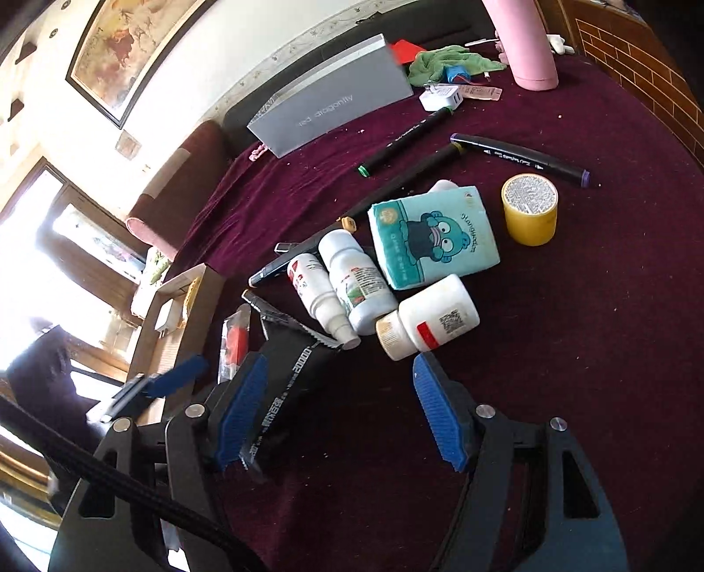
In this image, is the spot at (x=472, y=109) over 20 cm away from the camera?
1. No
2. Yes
2.
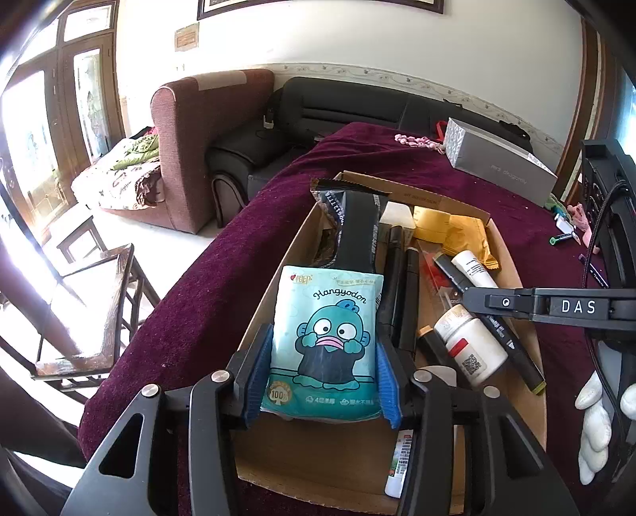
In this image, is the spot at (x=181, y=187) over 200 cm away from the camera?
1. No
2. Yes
1.
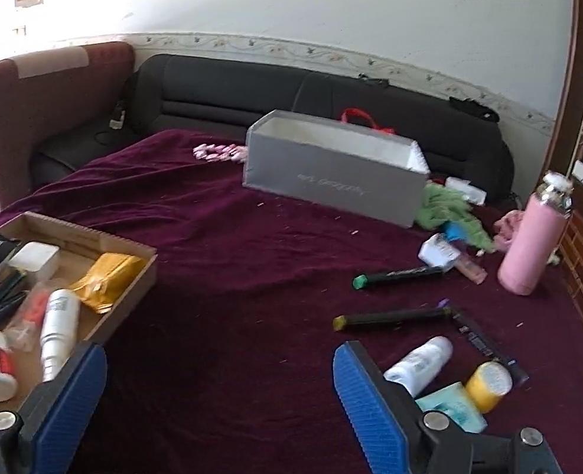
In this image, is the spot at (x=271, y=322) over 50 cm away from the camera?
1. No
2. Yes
1.
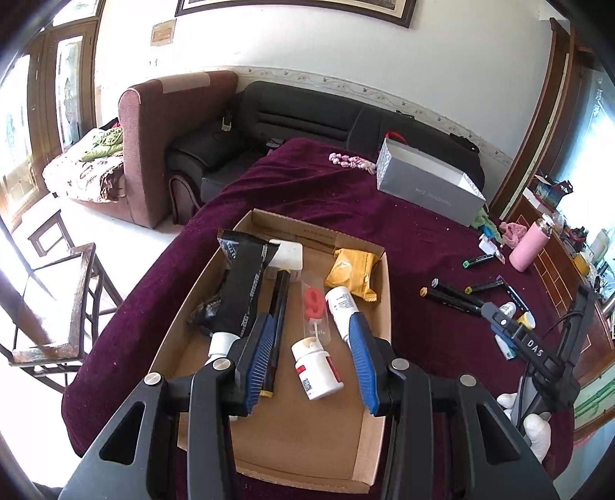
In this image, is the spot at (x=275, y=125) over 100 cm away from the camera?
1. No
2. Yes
2.
